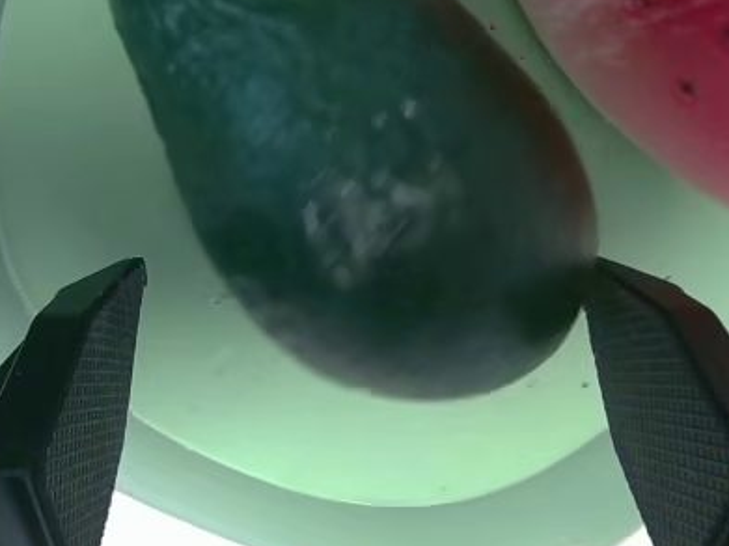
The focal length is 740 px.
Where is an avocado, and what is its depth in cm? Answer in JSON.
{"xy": [383, 187], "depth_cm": 10.7}
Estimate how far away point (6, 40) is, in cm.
13.0
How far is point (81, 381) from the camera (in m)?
0.095
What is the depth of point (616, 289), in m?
0.113
